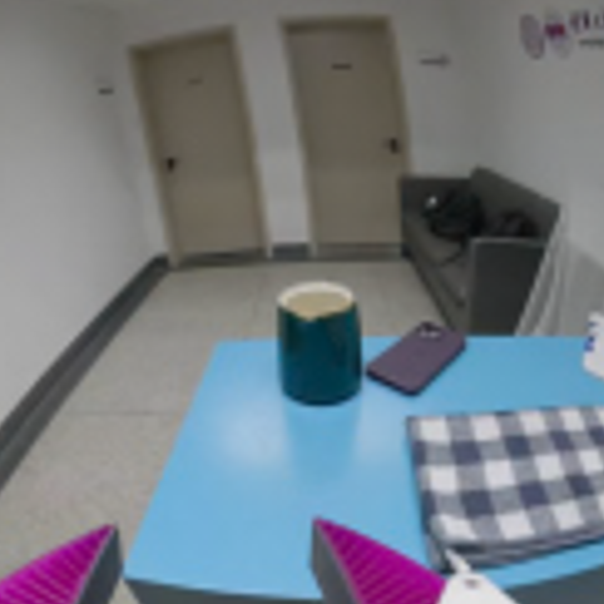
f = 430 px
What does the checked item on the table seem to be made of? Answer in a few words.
Woven fabric
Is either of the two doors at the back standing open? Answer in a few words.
No, both are closed.
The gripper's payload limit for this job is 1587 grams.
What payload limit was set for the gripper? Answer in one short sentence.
The gripper's payload limit is 1587 grams.
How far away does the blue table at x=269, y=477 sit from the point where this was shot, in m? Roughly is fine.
0.4 m
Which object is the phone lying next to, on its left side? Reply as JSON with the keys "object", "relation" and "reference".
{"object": "phone", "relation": "next to", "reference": "teal cup"}
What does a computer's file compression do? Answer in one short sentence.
It encodes data so that a file takes up less storage space.
